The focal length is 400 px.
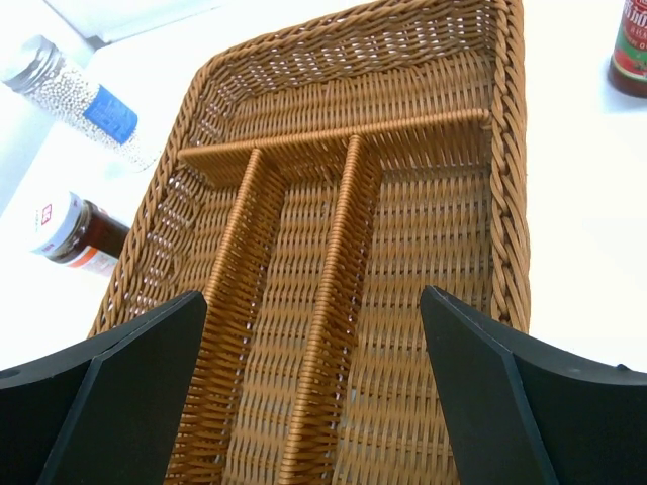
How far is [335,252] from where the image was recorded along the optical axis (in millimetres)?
238

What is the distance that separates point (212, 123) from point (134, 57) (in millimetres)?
340

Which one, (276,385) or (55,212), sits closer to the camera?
(276,385)

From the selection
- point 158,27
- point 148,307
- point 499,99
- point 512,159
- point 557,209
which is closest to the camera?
point 512,159

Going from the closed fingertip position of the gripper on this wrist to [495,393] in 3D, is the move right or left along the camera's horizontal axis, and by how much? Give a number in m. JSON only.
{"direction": "right", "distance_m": 0.041}

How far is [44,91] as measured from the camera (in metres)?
0.37

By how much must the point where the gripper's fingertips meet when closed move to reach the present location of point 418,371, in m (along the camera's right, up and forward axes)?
(0.061, -0.056, 0.089)

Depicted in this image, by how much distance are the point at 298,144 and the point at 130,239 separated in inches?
6.26

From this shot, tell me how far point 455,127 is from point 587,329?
139mm

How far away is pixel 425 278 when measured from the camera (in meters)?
0.26

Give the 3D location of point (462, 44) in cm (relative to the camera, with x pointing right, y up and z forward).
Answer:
(11.0, 16.1, 31.6)

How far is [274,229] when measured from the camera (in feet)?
1.08

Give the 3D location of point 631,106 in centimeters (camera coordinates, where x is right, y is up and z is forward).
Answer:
(20.3, 9.2, 26.0)

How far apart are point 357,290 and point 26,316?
1.340ft

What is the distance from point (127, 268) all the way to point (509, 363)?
1.001ft

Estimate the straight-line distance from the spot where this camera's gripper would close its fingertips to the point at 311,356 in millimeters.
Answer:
76

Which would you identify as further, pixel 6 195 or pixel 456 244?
pixel 6 195

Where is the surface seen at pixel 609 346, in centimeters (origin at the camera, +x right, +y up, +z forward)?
(15.3, -5.4, 21.1)

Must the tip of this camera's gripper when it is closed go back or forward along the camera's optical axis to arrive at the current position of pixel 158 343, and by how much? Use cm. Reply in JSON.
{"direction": "back", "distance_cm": 4.1}

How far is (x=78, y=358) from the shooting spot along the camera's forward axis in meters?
0.08

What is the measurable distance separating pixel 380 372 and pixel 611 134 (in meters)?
0.21

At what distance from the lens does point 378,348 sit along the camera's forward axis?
25.3 cm

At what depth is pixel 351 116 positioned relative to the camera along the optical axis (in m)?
0.35

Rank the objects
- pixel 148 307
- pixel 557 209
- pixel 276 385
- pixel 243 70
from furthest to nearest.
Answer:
pixel 243 70 → pixel 148 307 → pixel 276 385 → pixel 557 209

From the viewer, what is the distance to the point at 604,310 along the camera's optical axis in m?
0.22

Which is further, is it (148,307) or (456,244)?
(148,307)

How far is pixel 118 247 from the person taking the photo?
36.5 centimetres
